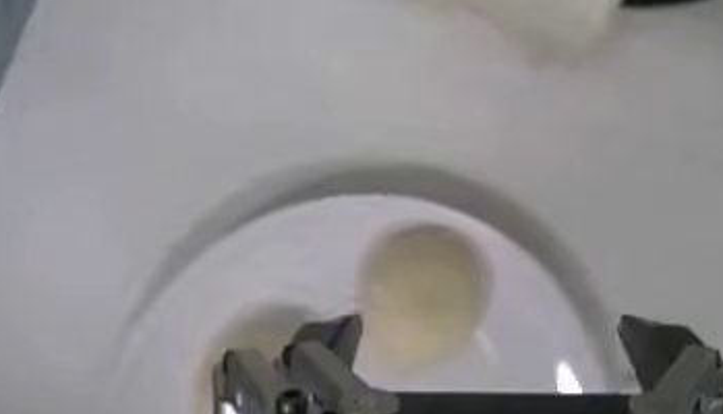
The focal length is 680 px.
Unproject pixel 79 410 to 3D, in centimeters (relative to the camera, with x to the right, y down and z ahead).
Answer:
(-16.6, 12.1, 44.1)

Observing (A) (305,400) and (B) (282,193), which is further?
(B) (282,193)

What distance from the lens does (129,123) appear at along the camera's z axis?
44.3 cm

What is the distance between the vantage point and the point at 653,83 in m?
0.450

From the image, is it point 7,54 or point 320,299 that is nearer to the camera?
point 320,299

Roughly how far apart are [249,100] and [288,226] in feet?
0.288

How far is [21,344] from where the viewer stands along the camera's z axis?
1.446 ft

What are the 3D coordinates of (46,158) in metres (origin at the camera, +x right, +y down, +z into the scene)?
(-0.189, -0.031, 0.442)

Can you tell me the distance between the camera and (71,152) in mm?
442

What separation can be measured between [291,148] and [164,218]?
0.088 meters

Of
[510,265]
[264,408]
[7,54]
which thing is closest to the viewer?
[264,408]

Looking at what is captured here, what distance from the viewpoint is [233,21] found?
44.4 cm

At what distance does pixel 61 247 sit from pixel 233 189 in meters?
0.106

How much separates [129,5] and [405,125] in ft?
0.617

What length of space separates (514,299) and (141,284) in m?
0.231

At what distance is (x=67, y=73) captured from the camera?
17.41 inches

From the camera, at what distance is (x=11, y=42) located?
0.927 m

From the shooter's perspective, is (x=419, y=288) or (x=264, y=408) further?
(x=419, y=288)

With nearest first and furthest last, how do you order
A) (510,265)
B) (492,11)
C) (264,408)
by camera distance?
(264,408)
(492,11)
(510,265)

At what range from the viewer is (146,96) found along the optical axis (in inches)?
17.45

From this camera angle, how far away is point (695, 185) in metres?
0.451

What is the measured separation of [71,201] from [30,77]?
80 millimetres

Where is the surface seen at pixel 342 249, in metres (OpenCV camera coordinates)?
(-0.010, 0.026, 0.427)
